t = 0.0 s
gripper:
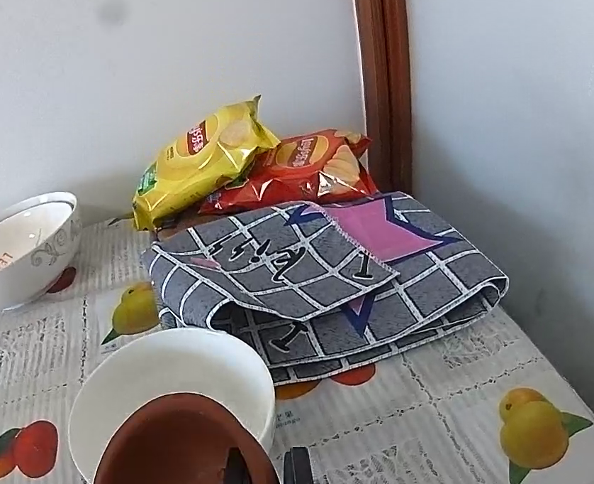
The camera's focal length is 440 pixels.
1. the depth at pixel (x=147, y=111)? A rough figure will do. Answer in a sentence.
The camera sees pixel (x=147, y=111) at a depth of 55 cm.
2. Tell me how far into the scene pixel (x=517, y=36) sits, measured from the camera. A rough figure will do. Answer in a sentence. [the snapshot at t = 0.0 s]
Measured from the camera, pixel (x=517, y=36) is 38 cm away.
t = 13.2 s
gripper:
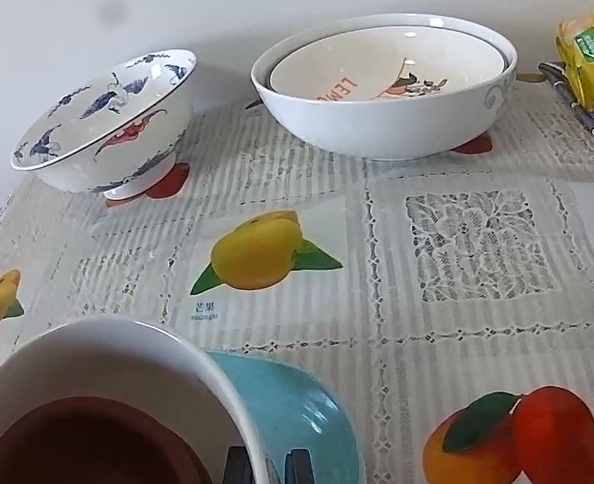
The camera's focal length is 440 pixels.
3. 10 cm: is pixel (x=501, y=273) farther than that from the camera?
Yes
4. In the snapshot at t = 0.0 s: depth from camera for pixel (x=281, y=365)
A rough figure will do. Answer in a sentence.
Judging by eye, pixel (x=281, y=365) is 29 cm from the camera.
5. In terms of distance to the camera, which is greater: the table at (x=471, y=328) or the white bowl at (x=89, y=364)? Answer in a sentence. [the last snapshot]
Between the table at (x=471, y=328) and the white bowl at (x=89, y=364), the object deeper in the scene is the table.
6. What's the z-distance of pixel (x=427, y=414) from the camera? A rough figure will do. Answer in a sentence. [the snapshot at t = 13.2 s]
The photo places pixel (x=427, y=414) at a depth of 18 cm.
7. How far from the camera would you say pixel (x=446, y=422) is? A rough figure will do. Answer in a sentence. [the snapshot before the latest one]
The depth of pixel (x=446, y=422) is 26 cm.
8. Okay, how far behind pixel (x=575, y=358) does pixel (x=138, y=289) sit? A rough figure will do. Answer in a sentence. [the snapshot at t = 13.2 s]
The depth gap between pixel (x=575, y=358) and the farther pixel (x=138, y=289) is 10 cm.
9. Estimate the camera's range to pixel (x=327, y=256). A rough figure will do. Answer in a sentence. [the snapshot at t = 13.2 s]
Pixel (x=327, y=256) is at a depth of 25 cm.
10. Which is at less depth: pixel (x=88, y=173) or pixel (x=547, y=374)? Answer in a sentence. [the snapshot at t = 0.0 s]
Between pixel (x=88, y=173) and pixel (x=547, y=374), the lens is nearest to pixel (x=547, y=374).
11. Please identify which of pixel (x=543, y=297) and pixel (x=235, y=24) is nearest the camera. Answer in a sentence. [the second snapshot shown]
Between pixel (x=543, y=297) and pixel (x=235, y=24), the one that comes first in depth is pixel (x=543, y=297).
